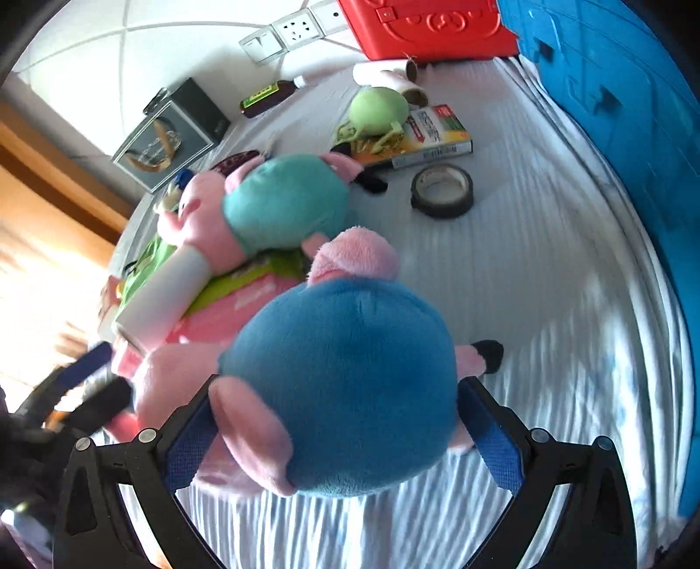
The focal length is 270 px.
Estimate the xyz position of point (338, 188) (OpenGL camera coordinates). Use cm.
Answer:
(-0.6, 8.9, -21.0)

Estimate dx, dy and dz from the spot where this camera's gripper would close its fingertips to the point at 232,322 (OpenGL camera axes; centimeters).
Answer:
(-9.0, 1.7, -6.8)

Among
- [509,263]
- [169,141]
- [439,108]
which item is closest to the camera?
[509,263]

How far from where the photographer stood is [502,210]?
19.9 cm

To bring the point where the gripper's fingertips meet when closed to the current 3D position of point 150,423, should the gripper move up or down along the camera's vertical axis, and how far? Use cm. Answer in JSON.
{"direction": "down", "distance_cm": 2.7}

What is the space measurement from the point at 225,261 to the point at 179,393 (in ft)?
0.442

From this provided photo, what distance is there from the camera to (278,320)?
0.097 m

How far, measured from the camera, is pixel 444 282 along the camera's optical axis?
0.201m

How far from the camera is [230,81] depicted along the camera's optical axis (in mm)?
404

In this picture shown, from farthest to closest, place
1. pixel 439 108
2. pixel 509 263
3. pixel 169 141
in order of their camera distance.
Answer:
pixel 169 141
pixel 439 108
pixel 509 263

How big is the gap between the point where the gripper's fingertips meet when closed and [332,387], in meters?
0.044

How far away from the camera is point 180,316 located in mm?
203

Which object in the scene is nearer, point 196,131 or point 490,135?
point 490,135

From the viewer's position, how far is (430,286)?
20.5 cm

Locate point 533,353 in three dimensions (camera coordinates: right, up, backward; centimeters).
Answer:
(13.1, -4.0, -15.3)

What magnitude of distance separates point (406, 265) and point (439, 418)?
0.148 m

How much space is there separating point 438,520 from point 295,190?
0.280 meters

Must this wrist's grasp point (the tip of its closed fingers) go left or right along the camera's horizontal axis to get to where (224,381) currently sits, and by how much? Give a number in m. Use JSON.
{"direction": "left", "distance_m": 0.047}

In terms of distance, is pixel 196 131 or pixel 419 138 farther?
pixel 196 131

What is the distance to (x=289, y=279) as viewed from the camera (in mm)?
222

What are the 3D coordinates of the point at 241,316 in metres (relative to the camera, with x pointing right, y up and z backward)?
(-0.081, -0.015, -0.199)

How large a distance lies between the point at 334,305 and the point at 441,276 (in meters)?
0.137

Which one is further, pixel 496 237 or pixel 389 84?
pixel 389 84

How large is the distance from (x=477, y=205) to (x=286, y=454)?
234 mm

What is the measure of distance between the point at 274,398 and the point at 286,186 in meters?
0.163

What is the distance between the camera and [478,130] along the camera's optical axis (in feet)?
0.789

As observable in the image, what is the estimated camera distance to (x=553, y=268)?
16.4 centimetres
